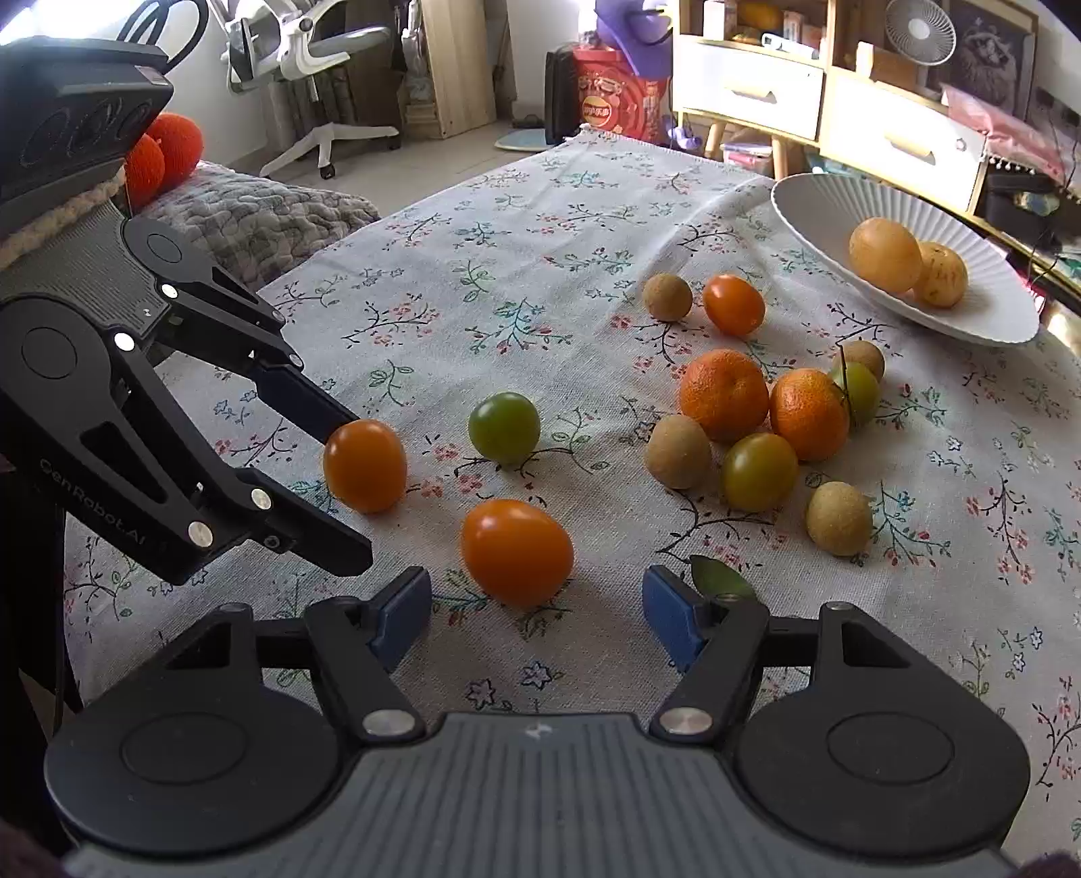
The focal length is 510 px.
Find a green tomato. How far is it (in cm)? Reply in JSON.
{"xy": [504, 427], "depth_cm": 18.7}
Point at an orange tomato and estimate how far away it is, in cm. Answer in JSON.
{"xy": [516, 551], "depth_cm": 14.7}
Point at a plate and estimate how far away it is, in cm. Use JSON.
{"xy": [811, 202], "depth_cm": 28.9}
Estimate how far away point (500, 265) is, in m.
0.286
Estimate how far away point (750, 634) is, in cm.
8.0
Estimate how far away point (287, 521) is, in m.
0.134
